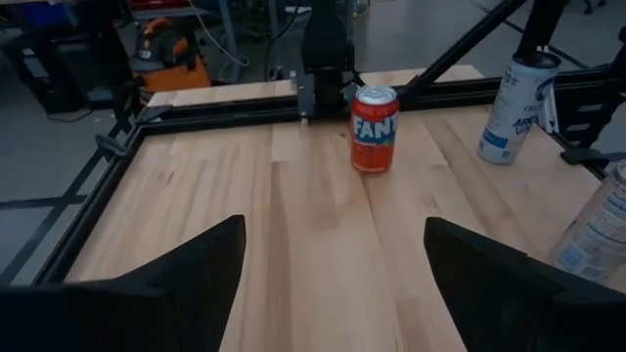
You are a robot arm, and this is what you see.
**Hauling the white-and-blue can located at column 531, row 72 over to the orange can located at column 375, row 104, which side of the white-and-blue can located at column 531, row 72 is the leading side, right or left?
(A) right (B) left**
B

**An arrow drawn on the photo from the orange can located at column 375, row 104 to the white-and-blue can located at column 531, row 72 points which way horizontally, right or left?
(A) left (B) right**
B

